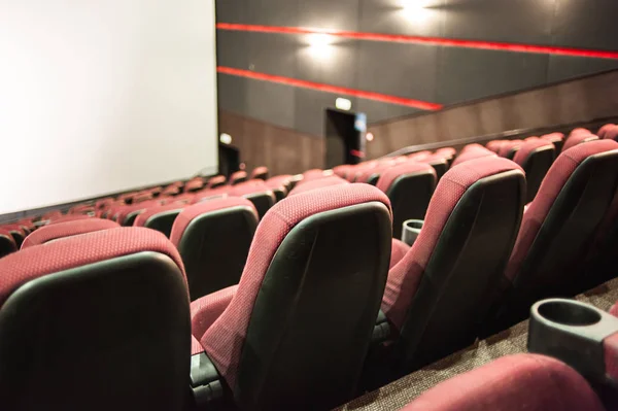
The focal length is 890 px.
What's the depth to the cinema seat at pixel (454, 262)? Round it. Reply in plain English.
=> The picture puts the cinema seat at pixel (454, 262) at a depth of 9 feet.
